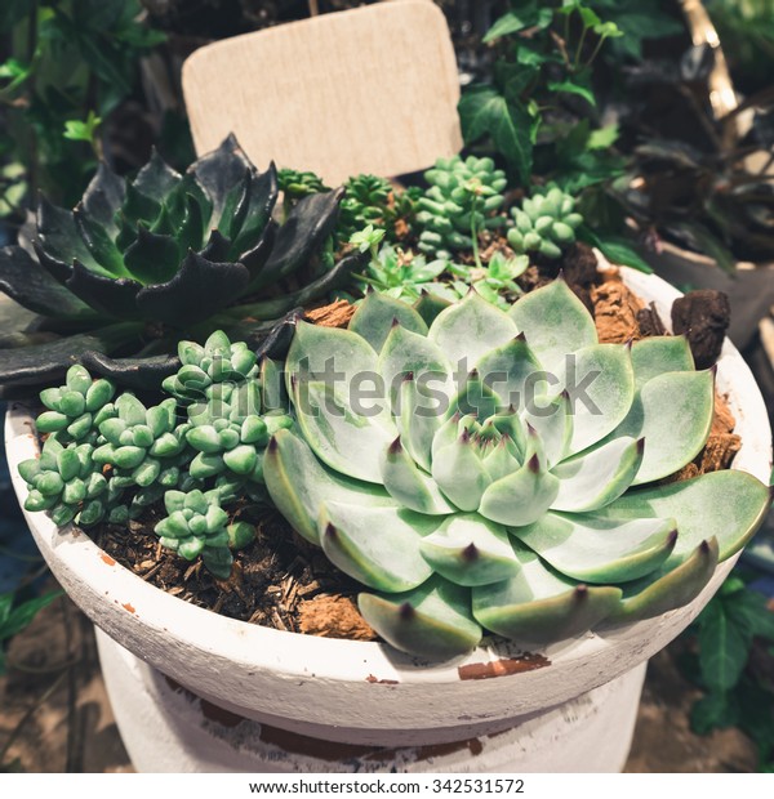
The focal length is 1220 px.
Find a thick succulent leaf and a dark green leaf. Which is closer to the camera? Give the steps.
Thick succulent leaf: pixel (702, 510), depth ~ 36.0 cm
Dark green leaf: pixel (306, 291), depth ~ 41.2 cm
Comparison: 36.0 < 41.2
Closer to the camera: thick succulent leaf
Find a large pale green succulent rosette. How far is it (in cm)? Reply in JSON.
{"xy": [505, 469], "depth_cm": 35.1}
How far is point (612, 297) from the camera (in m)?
0.44
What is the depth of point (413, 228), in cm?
47.5
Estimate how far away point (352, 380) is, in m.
0.39
